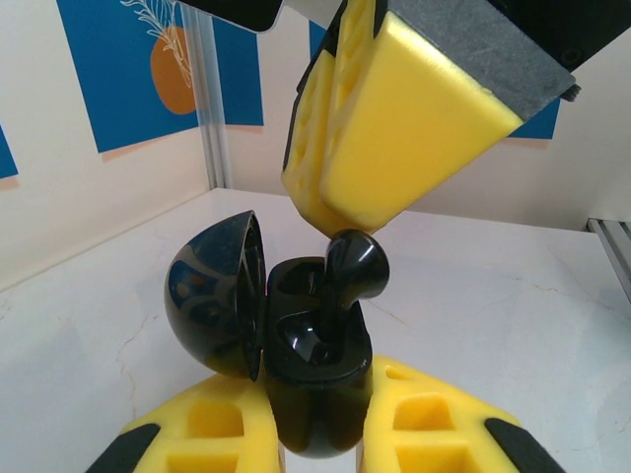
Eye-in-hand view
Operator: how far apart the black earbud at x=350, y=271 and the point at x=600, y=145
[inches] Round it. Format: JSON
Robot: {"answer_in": 27}
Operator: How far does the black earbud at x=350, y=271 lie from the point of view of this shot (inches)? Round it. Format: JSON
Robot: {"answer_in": 3}
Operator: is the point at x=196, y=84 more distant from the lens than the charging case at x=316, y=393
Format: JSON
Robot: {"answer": true}
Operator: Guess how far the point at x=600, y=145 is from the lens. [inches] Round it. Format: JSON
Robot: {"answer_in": 23}
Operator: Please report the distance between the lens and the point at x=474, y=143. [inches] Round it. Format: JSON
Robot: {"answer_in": 3}
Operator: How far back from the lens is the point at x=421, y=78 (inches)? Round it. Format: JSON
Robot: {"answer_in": 3}
